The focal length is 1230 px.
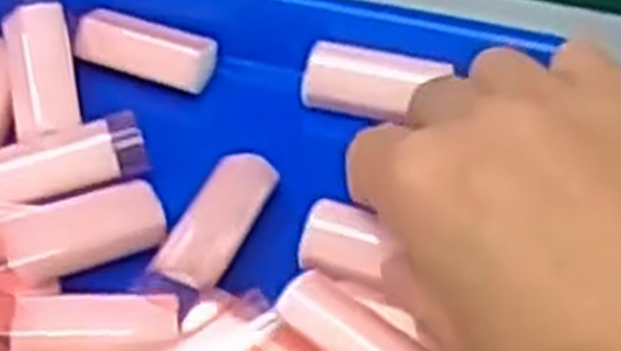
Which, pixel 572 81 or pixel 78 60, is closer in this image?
pixel 572 81

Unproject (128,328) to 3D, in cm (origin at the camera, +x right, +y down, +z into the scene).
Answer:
(-5.5, 4.6, 36.7)

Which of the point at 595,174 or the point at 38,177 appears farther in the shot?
the point at 38,177

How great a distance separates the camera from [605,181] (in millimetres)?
286

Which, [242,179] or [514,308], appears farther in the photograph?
[242,179]

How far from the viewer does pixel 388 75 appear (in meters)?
0.424

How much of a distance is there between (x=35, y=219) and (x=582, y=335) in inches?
7.51

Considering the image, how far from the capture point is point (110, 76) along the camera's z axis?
1.442 ft

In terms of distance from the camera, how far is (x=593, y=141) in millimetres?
295

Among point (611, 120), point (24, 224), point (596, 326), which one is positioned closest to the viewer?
point (596, 326)

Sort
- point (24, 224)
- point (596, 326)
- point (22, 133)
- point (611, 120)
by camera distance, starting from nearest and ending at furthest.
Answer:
point (596, 326), point (611, 120), point (24, 224), point (22, 133)

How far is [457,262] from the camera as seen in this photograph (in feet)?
0.954

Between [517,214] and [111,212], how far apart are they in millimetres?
161

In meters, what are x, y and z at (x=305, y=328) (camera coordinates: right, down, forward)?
(-0.001, 0.043, 0.345)

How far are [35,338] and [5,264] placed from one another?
3.2 centimetres

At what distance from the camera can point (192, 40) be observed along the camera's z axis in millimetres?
438

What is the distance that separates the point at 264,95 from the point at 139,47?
0.048 meters

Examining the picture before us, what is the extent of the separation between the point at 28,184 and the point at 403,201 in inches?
6.32

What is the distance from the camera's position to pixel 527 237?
276mm

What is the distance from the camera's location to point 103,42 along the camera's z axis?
1.461ft

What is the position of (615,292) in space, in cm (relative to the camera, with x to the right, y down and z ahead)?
(6.5, 2.5, 26.3)

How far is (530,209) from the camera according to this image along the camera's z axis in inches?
11.01
